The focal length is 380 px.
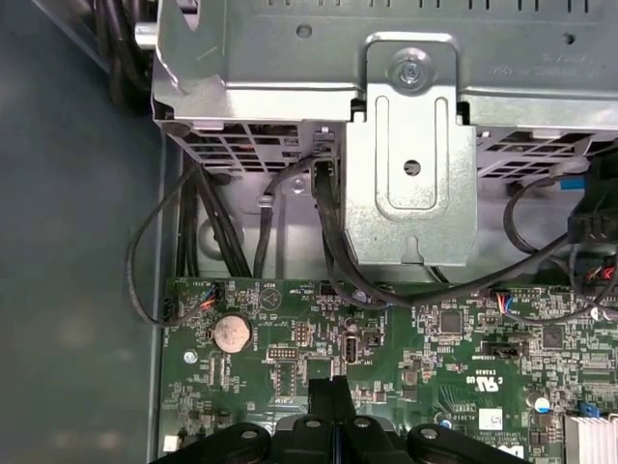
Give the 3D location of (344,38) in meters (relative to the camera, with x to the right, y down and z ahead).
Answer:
(0.014, -0.074, 0.143)

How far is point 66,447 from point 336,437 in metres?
0.098

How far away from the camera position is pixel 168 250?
0.224 metres

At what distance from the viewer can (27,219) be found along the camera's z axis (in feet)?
0.357

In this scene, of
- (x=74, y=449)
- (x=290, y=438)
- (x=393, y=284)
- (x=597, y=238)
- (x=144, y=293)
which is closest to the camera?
(x=290, y=438)

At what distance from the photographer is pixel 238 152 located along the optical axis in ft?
0.616

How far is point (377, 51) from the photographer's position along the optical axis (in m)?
0.142

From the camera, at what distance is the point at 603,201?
0.160 metres

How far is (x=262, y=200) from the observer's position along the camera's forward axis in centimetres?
23.3

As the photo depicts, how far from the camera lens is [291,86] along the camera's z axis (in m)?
0.142

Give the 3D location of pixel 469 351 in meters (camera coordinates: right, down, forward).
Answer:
(0.092, 0.065, 0.215)

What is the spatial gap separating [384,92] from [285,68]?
0.125 feet

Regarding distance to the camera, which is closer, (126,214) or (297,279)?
(126,214)

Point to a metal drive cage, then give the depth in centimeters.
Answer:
[410, 145], 14.0 centimeters

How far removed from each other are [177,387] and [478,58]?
21.6 centimetres

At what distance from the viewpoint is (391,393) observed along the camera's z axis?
0.699ft

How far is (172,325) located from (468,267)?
0.568 ft

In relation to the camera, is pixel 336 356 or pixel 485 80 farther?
pixel 336 356
